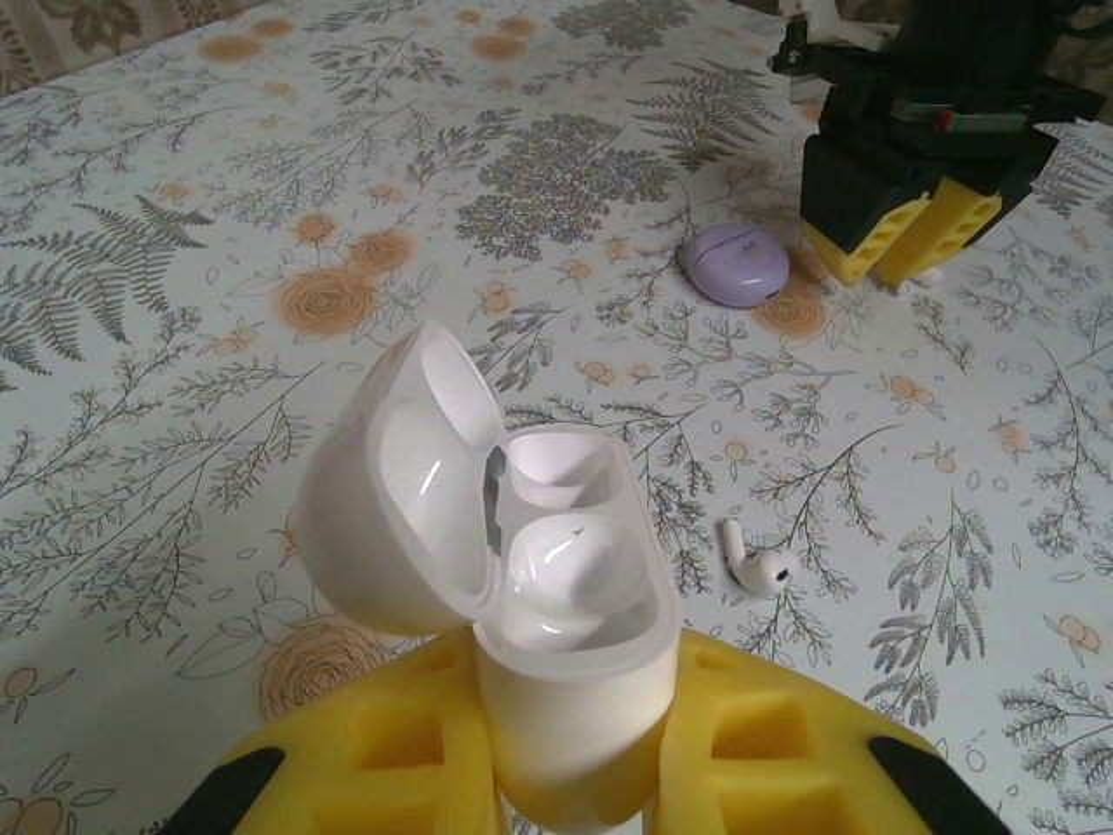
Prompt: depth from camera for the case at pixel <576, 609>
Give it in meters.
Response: 0.072 meters.

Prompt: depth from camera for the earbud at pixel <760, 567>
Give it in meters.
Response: 0.229 meters.

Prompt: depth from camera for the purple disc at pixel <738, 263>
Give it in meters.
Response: 0.323 meters.

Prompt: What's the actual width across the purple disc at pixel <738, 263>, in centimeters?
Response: 4.7 centimeters.

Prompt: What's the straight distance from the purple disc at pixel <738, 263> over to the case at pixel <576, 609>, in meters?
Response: 0.281 meters.

